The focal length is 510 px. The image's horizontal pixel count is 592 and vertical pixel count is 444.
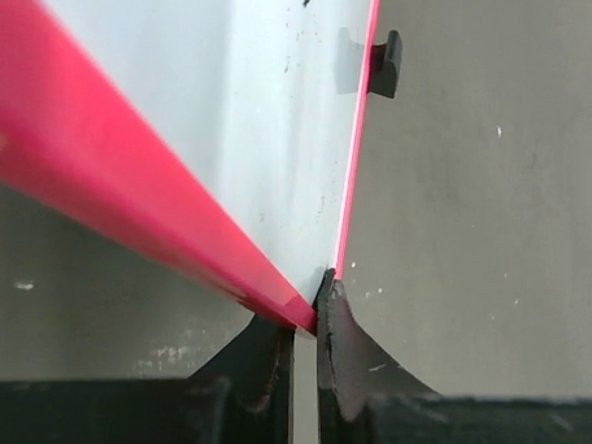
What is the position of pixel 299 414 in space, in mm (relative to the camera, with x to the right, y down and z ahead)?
(1, 39, 103)

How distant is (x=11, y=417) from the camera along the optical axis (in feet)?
0.109

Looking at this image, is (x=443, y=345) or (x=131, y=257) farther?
(x=443, y=345)

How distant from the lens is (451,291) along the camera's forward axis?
26.8cm

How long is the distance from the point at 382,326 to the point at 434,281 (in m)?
0.045

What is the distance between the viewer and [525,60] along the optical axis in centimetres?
34.0

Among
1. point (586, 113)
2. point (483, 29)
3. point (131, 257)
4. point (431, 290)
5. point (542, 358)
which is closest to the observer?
point (131, 257)

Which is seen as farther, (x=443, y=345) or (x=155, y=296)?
(x=443, y=345)

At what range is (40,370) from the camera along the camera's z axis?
0.456 ft

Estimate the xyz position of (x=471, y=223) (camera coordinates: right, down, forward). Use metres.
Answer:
(0.099, 0.001, 0.285)

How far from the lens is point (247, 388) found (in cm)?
7.4

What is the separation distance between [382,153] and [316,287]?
10.8cm

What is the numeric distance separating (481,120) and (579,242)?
0.515 ft

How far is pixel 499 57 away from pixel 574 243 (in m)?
0.156

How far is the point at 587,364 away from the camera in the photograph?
1.245ft

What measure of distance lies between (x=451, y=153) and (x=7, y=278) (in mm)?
220

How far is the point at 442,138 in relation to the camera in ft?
0.887

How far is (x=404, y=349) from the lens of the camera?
24.0 cm

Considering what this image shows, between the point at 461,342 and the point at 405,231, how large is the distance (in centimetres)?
7.5

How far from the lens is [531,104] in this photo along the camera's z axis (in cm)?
34.2

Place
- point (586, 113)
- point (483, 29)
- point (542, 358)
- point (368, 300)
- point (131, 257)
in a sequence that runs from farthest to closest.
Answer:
point (586, 113) > point (542, 358) > point (483, 29) > point (368, 300) > point (131, 257)

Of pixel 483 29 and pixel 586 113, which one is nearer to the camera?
pixel 483 29

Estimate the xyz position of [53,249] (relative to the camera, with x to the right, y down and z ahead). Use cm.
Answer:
(-6.8, 0.8, 14.3)
